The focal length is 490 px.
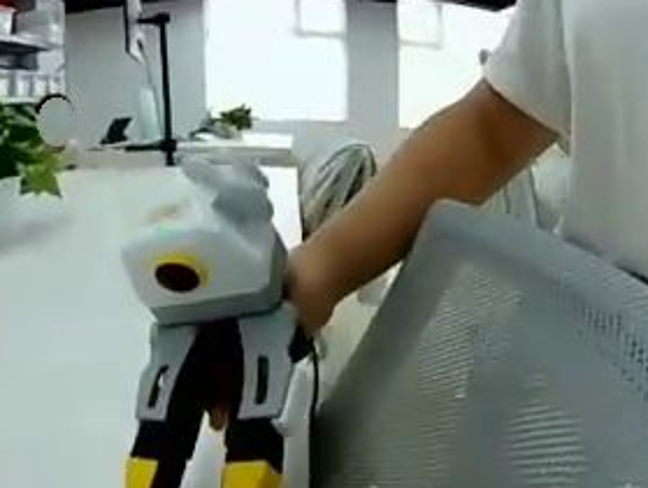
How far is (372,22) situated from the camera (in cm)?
519.3

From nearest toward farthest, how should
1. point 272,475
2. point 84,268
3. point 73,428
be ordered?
1. point 272,475
2. point 73,428
3. point 84,268

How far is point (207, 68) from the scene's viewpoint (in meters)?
5.257

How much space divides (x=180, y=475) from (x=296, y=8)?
5.661m

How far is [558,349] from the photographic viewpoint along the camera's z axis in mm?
207

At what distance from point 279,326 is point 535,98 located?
10.62 inches

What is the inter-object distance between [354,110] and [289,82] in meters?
0.766

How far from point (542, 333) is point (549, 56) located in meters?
0.224

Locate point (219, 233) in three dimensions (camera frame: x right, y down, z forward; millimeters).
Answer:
(-48, -5, 227)

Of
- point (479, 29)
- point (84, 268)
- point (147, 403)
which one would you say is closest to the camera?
point (147, 403)

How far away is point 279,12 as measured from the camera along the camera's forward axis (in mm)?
5154

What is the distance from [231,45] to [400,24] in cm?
190.9

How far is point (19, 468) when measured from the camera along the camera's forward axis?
0.857 ft

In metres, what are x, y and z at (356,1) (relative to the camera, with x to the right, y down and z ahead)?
(0.523, -2.745, 5.144)

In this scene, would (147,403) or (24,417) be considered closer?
(147,403)

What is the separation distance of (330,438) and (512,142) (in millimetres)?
276

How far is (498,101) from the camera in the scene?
1.242ft

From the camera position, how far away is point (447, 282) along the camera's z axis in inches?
12.15

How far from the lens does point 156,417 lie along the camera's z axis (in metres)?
0.237

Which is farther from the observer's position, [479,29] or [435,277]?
[479,29]

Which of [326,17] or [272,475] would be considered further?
[326,17]

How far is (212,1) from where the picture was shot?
5.102 meters

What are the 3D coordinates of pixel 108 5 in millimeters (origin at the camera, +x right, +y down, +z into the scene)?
(-2280, -2928, 4954)
